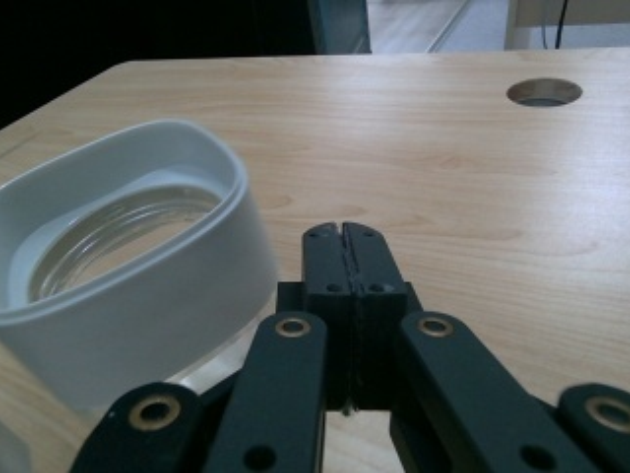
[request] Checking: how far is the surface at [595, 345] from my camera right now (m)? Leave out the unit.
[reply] 0.166
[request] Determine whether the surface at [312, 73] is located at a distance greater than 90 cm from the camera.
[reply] no
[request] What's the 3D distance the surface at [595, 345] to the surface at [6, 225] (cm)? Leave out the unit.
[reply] 21.0
